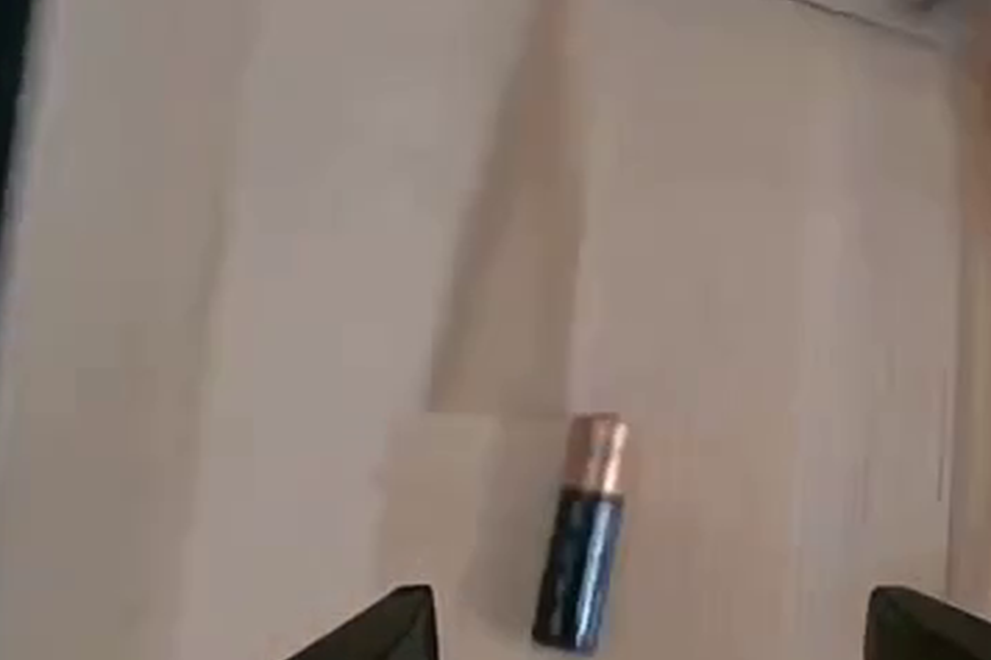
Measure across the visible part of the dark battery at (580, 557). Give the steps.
Actual span ~ 5.0 cm
Edges: (563, 650), (607, 415)
Apparent span = sqrt((607 - 563)**2 + (650 - 415)**2) = 239 px
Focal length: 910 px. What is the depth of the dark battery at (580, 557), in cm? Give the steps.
Distance = focal length * actual span / apparent span = 910 * 5.0 / 239 = 19.0 cm
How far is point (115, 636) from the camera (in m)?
0.201
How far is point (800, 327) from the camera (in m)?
0.198
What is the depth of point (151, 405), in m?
0.204
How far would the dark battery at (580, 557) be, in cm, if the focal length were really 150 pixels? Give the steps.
Distance = focal length * actual span / apparent span = 150 * 5.0 / 239 = 3.1 cm
